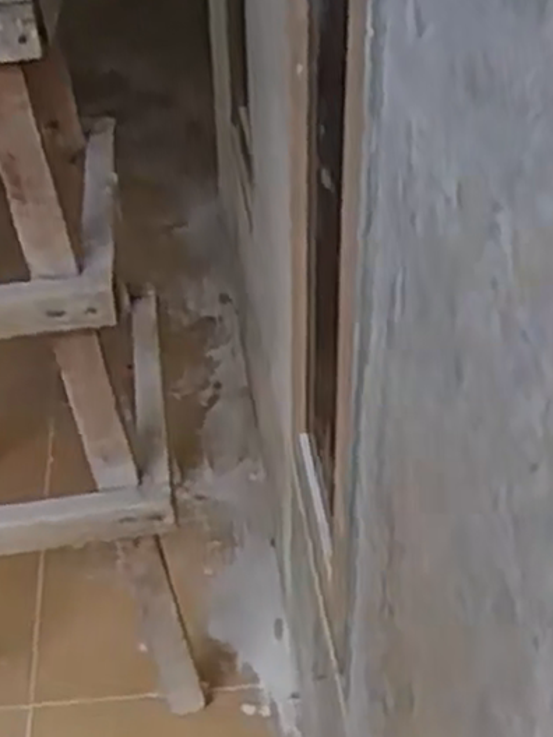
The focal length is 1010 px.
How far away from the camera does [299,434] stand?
4.168 feet

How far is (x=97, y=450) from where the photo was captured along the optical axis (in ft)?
4.201

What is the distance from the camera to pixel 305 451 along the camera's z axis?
1.254 m

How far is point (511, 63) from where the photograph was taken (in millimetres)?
408

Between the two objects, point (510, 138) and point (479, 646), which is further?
point (479, 646)

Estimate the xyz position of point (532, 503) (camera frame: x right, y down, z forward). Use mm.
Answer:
(105, 56, 424)

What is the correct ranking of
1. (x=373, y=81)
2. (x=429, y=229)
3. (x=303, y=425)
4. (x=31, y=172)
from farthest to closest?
(x=303, y=425) > (x=31, y=172) > (x=373, y=81) > (x=429, y=229)

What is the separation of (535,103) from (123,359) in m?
1.299

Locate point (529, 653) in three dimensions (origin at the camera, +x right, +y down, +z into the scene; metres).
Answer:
(0.110, 0.125, 0.444)

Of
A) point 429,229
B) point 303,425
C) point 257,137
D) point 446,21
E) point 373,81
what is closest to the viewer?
point 446,21

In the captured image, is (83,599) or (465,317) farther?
(83,599)

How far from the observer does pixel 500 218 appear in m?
0.432

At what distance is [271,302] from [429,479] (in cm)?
137.8

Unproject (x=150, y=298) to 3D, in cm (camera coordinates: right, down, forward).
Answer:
(-19.9, -11.0, 157.1)

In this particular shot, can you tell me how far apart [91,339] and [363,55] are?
0.615 m

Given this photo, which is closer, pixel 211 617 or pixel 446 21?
pixel 446 21

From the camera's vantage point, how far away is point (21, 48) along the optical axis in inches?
37.58

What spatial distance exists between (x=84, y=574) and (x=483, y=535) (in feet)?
3.935

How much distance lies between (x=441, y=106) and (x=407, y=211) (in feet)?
0.252

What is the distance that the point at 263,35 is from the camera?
1.682 metres

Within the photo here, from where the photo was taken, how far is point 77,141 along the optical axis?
1334 mm

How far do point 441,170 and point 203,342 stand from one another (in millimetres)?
1653

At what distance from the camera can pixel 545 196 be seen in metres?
0.382
